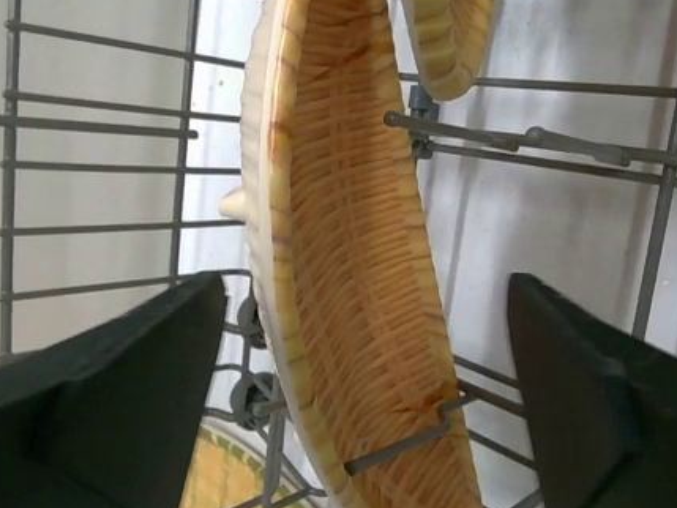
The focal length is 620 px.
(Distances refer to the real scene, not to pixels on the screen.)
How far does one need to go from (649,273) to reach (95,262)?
0.403m

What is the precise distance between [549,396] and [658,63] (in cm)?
16.5

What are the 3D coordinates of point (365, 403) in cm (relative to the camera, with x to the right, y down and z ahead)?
(0.8, 4.5, 18.9)

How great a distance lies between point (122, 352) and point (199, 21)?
1.347 ft

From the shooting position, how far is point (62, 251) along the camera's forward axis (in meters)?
0.470

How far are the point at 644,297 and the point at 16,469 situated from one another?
216 mm

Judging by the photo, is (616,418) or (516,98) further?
(516,98)

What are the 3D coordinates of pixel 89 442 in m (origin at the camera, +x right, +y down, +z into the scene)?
(-0.033, 0.025, 0.087)

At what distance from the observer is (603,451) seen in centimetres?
8.6

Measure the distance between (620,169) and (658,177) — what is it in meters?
0.022

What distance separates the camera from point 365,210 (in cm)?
18.3

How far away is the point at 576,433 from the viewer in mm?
98

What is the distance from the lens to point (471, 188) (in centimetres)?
28.7

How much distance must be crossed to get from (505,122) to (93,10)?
0.312 metres

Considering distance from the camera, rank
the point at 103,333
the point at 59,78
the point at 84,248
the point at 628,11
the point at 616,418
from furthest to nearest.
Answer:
the point at 84,248 > the point at 59,78 > the point at 628,11 > the point at 103,333 > the point at 616,418

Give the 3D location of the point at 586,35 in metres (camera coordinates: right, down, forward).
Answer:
(0.101, -0.089, 0.238)

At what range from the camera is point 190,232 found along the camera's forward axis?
478 millimetres

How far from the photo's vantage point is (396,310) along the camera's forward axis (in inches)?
7.80

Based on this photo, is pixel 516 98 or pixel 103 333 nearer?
pixel 103 333

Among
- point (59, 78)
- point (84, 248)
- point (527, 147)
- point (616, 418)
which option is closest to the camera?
point (616, 418)

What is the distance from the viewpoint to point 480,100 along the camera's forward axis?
0.913 ft

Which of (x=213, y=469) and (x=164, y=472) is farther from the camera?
(x=213, y=469)

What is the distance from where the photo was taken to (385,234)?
190mm
